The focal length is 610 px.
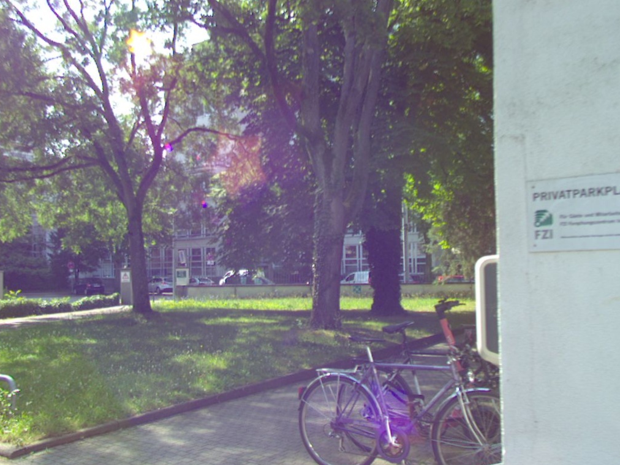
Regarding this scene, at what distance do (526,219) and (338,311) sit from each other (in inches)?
349

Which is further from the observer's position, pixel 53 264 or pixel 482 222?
pixel 53 264

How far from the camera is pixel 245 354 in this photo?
356 inches

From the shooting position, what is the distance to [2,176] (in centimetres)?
1472

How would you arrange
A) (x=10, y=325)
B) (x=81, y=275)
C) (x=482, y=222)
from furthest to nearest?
(x=81, y=275), (x=482, y=222), (x=10, y=325)

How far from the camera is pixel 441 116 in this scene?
15430 mm

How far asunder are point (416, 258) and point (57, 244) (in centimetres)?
5818

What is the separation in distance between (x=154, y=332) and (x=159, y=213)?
4.42 meters

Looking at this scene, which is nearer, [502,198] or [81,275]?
[502,198]

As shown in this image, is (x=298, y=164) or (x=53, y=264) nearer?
(x=298, y=164)

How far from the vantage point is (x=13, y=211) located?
17.2 m

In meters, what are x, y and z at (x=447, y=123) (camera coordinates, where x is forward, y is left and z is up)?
(17.16, -3.65, 2.84)

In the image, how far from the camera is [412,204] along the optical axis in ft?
61.1

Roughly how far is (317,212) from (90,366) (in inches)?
413

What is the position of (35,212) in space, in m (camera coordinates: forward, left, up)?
(20.99, 9.83, 0.72)

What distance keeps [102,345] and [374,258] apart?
17.4ft

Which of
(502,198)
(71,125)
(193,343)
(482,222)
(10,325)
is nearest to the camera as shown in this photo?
(193,343)

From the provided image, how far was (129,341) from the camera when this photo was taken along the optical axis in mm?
11404

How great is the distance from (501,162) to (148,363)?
13.9m

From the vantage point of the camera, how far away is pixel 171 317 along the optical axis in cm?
1630

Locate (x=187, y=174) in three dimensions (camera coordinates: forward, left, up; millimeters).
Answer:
(23093, 4683, 2145)

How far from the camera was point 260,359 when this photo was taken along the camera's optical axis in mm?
8835

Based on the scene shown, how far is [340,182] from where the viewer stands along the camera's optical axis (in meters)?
18.8
